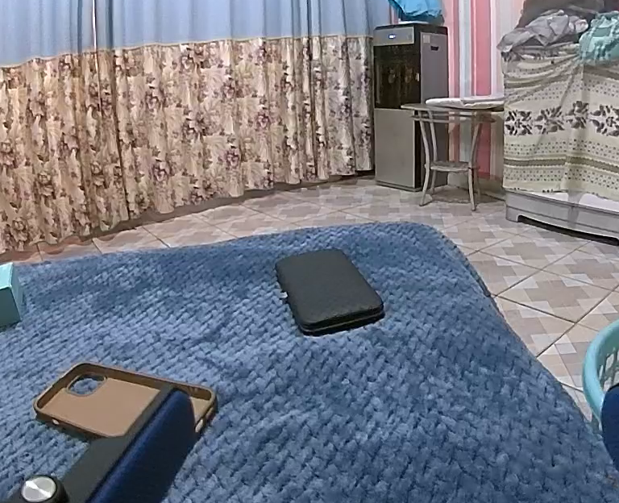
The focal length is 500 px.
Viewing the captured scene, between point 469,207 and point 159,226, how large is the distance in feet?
5.519

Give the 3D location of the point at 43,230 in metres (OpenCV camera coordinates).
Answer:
(-1.387, -0.095, 2.301)

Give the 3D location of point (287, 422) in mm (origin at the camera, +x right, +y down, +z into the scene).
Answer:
(-18, 119, 333)

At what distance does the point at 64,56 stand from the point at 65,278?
2.060 meters

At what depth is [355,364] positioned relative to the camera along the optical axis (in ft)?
1.289

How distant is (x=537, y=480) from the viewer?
0.808ft

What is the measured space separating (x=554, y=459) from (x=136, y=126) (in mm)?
2620

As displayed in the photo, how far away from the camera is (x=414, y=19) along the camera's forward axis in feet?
9.129

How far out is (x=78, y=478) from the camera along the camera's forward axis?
7.3cm

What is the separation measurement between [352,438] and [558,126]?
2.034 m

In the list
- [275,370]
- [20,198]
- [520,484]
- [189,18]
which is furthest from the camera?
[189,18]

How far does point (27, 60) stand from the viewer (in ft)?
6.695

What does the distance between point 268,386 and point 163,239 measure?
2176 millimetres

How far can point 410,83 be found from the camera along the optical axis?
2.857 metres

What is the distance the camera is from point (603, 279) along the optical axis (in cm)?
156.7

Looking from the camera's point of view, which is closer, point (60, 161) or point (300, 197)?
point (60, 161)

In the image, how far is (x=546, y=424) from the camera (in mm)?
292

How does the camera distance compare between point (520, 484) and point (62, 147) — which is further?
point (62, 147)

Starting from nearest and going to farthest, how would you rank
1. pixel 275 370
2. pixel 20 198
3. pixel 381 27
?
1. pixel 275 370
2. pixel 20 198
3. pixel 381 27

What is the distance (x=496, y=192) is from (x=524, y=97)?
2.427 ft

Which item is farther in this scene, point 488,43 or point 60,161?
point 488,43

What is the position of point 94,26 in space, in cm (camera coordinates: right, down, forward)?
(-115.0, -112.2, 219.8)

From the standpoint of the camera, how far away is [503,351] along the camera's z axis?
38.4 centimetres
